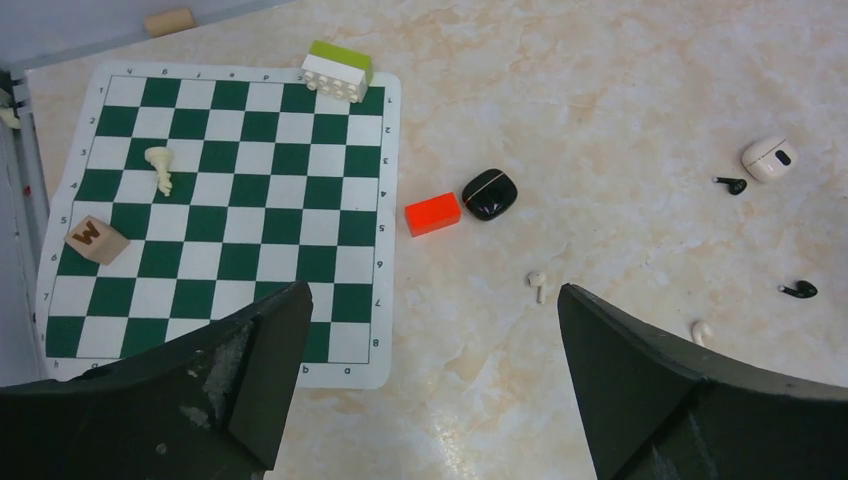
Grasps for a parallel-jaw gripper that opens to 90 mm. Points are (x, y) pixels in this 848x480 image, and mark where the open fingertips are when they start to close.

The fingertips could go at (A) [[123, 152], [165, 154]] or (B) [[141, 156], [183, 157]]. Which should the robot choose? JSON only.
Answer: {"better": "B", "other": "finger_hits_object"}

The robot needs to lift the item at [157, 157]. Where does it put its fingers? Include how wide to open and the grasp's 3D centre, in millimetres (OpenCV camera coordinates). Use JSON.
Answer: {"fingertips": [[134, 160], [189, 157]], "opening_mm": 55, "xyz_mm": [-275, -83, 438]}

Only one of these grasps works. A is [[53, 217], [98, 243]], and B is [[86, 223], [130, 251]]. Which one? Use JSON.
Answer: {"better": "B", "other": "finger_hits_object"}

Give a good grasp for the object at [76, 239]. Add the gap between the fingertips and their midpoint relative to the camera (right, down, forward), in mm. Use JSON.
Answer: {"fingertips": [[65, 270], [133, 209]], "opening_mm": 79, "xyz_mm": [-315, -1, 408]}

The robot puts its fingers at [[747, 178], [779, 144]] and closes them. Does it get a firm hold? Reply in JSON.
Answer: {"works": true}

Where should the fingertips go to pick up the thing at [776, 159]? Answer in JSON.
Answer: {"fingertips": [[738, 132], [793, 188]]}

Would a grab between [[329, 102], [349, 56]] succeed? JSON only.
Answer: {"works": true}

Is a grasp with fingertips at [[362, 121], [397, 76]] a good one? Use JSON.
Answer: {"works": false, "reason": "misses"}

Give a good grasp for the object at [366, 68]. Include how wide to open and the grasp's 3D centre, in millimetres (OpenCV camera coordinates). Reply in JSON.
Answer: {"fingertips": [[298, 80], [378, 88]], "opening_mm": 87, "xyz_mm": [-101, -170, 472]}

